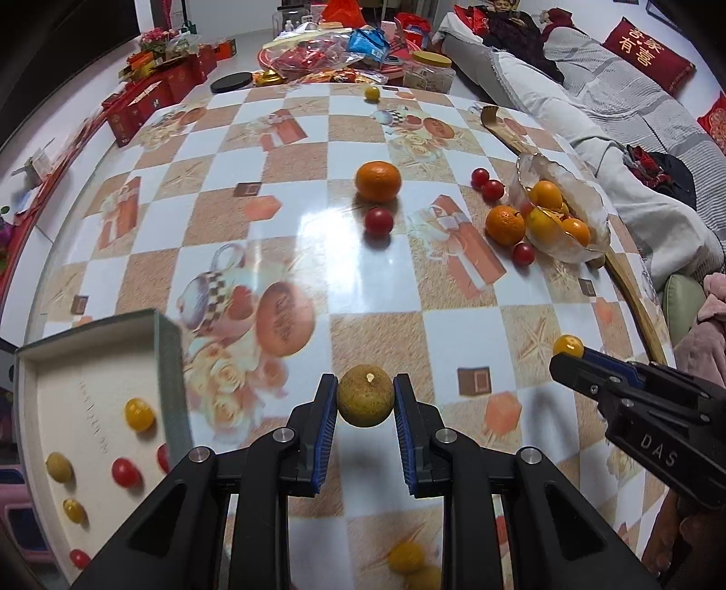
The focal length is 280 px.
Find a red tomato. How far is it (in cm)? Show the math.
Pixel: (379, 220)
Edges: (379, 207), (379, 237)
Size in the image = 237 - 207 = 30 px
Physical size ~ 2.3 cm
Distance = focal length * physical size / size in the image = 280 * 2.3 / 30 = 21.5 cm
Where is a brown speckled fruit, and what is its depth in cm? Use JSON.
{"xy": [364, 388], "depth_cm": 10.3}
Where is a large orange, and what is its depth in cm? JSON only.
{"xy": [376, 179], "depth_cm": 20.3}
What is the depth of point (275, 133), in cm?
26.2
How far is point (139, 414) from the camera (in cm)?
12.3
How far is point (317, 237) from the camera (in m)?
0.208
